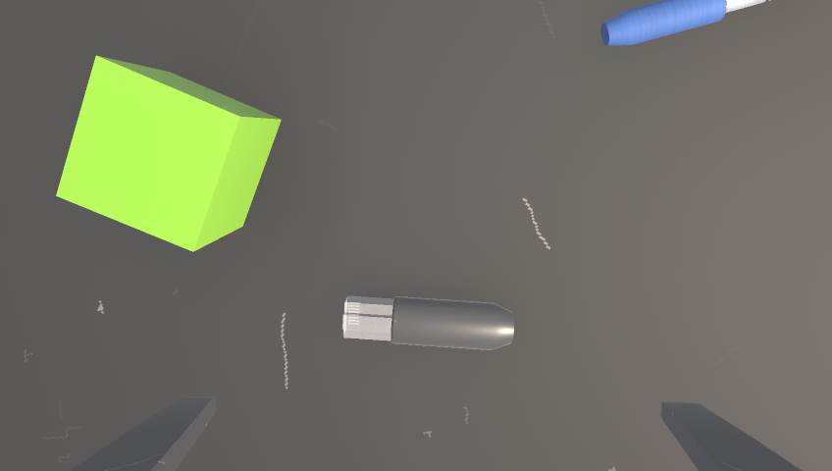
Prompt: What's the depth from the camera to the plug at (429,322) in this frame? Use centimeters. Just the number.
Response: 16.0

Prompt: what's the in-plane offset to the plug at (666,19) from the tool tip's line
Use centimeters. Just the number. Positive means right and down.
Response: [6.3, -9.5]

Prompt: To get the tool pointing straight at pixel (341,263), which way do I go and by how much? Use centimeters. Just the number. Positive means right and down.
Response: [-3.0, -2.3]

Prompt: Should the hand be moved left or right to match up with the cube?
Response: left

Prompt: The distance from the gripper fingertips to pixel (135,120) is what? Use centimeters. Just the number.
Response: 10.0

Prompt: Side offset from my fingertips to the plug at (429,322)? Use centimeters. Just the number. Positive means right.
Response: -0.2

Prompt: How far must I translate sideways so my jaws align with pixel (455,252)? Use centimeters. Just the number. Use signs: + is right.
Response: 0.6

